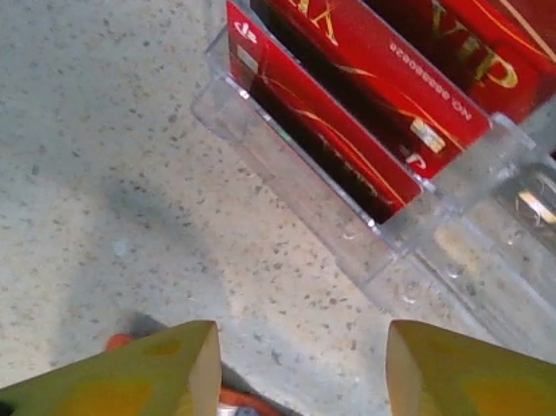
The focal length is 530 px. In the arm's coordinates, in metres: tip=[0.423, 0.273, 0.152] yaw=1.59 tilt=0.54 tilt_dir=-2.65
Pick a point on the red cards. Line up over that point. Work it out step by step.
Red cards: pixel (363, 40)
Where the gripper would land: (385, 238)
Offset right in the image ≈ 0.003 m
Offset up in the image ≈ 0.065 m
Image right, in the arm's axes = (cos(yaw), sin(yaw)) = (cos(1.59), sin(1.59)) = (-0.019, 1.000)
Image up, in the arm's axes = (-sin(yaw), cos(yaw)) = (-1.000, -0.019)
Move = offset right * image right + offset up * image up = 0.003 * (-0.019, 1.000) + 0.065 * (-1.000, -0.019) = (-0.065, 0.002) m
Target = tip + move = (0.423, 0.273) + (-0.065, 0.002) = (0.358, 0.275) m
Length of the move = sqrt((-0.065)^2 + 0.002^2) = 0.065 m
Lined up to begin with (within 0.02 m)? 0.065 >= 0.02, so no
